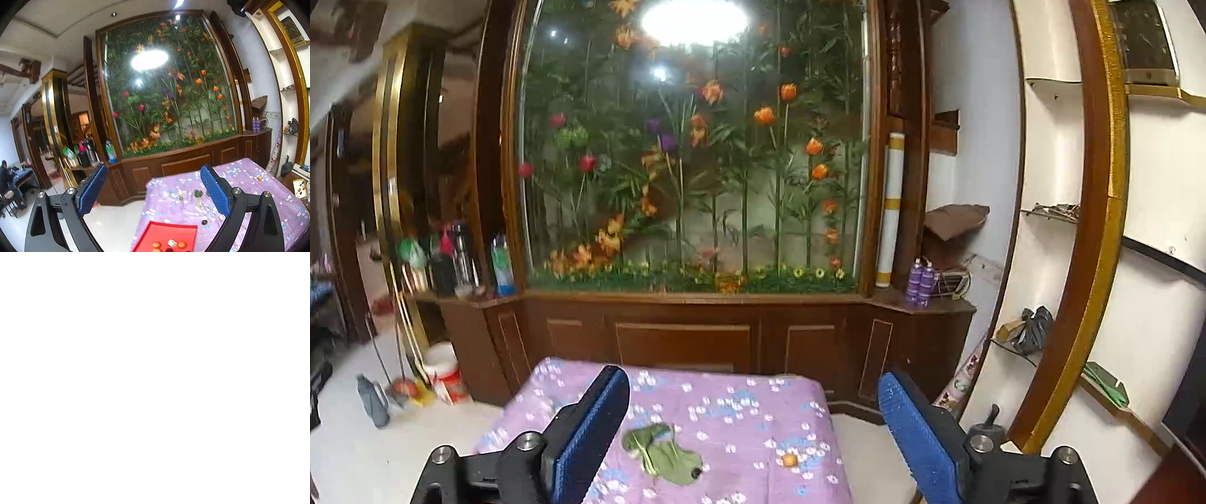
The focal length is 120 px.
the surface at [257, 141] depth from viewpoint = 4.2 ft
closer one (the surface at [167, 96], the red tray at [164, 231]) = The red tray at [164, 231]
Distance (the red tray at [164, 231], the surface at [178, 167]) = 3.8 ft
range offset the surface at [82, 173] behind the surface at [178, 167] = 1.0 ft
straight-line distance the surface at [78, 140] to the surface at [127, 228] = 5.5 ft
estimated depth of the surface at [78, 140] = 6.1 ft
